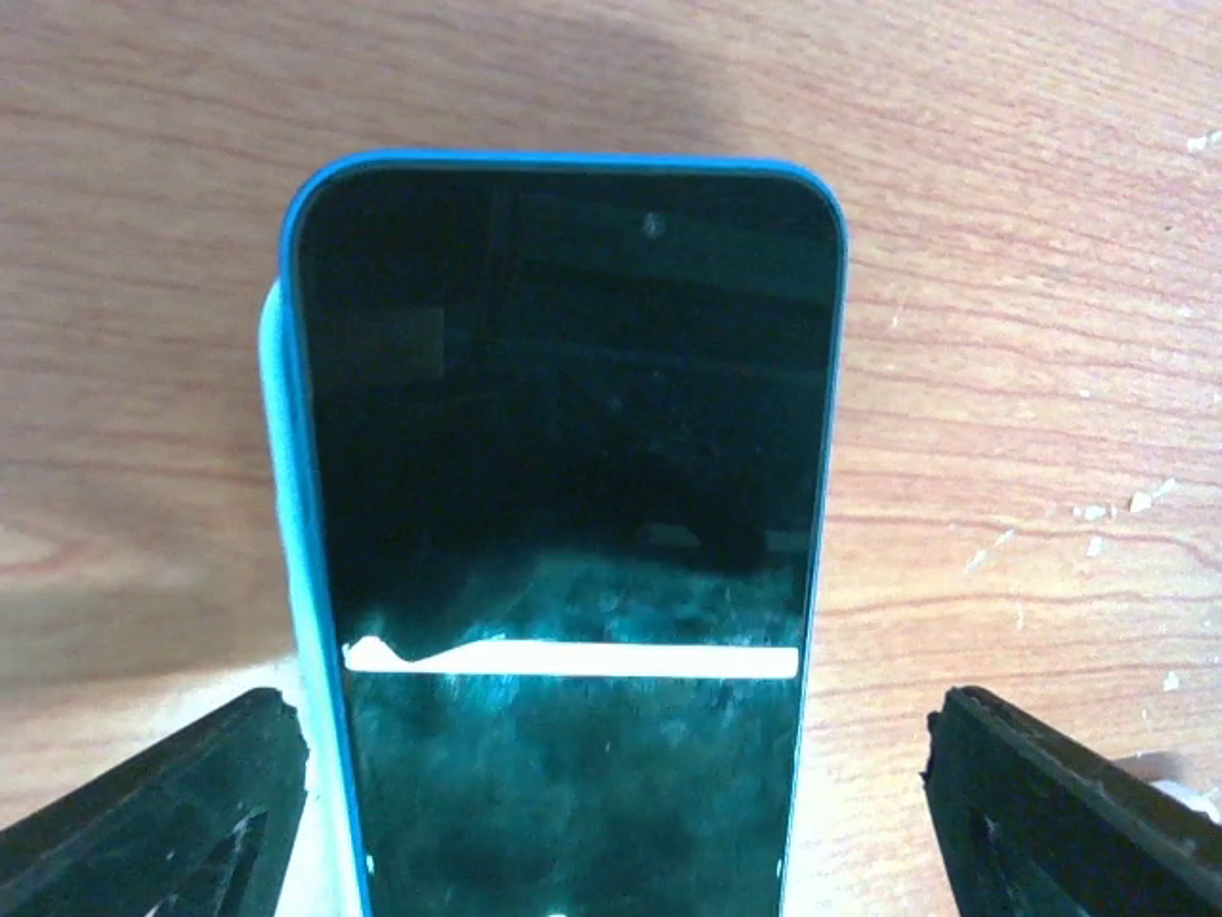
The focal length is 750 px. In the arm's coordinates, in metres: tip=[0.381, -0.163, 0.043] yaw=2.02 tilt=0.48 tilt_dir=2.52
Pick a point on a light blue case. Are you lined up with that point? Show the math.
Light blue case: pixel (308, 535)
Going straight down, the gripper lands at: (583, 694)
Gap right in the image ~ -0.033 m
Gap up in the image ~ 0.027 m
Image right, in the arm's axes = (cos(yaw), sin(yaw)) = (cos(2.02), sin(2.02)) = (-0.434, 0.901)
Image up, in the arm's axes = (-sin(yaw), cos(yaw)) = (-0.901, -0.434)
Move = gap right * image right + gap up * image up = -0.033 * (-0.434, 0.901) + 0.027 * (-0.901, -0.434) = (-0.010, -0.041) m
New position = tip + move = (0.381, -0.163) + (-0.010, -0.041) = (0.371, -0.204) m
Length of the move = sqrt((-0.010)**2 + (-0.041)**2) = 0.042 m
Lined up (within 0.02 m)? 0.042 >= 0.02, so no
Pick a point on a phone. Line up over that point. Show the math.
Phone: pixel (554, 396)
Going straight down, the gripper lands at: (583, 694)
Gap right in the image ~ -0.004 m
Gap up in the image ~ 0.043 m
Image right, in the arm's axes = (cos(yaw), sin(yaw)) = (cos(2.02), sin(2.02)) = (-0.434, 0.901)
Image up, in the arm's axes = (-sin(yaw), cos(yaw)) = (-0.901, -0.434)
Move = gap right * image right + gap up * image up = -0.004 * (-0.434, 0.901) + 0.043 * (-0.901, -0.434) = (-0.037, -0.022) m
New position = tip + move = (0.381, -0.163) + (-0.037, -0.022) = (0.344, -0.185) m
Length of the move = sqrt((-0.037)**2 + (-0.022)**2) = 0.043 m
Lined up before moving (within 0.02 m)? 0.043 >= 0.02, so no
